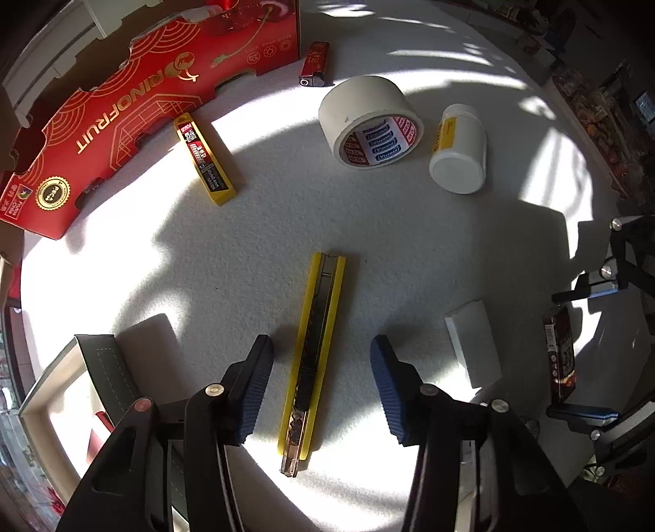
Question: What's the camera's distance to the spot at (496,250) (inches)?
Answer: 5 in.

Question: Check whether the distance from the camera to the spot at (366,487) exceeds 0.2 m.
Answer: No.

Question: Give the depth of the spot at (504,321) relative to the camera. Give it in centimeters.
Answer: 13 cm.

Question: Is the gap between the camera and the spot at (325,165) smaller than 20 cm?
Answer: Yes.

